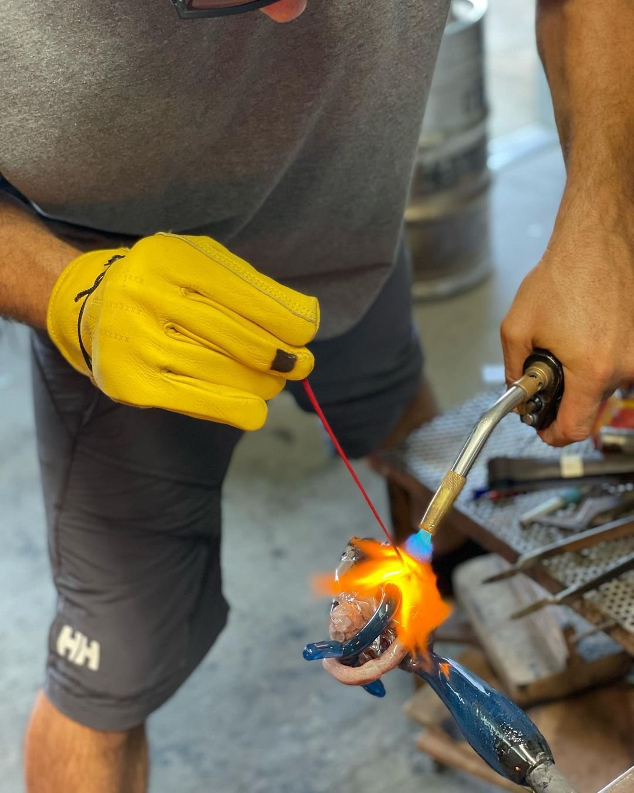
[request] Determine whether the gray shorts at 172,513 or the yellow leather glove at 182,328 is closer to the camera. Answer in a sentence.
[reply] Comparing how far the gray shorts at 172,513 and the yellow leather glove at 182,328 are from the camera, the nearer is the yellow leather glove.
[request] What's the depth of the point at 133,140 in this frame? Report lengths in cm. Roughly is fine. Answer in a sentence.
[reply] The depth of the point at 133,140 is 112 cm.
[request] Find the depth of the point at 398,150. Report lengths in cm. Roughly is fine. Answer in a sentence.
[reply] Relative to the camera, the point at 398,150 sits at a depth of 125 cm.
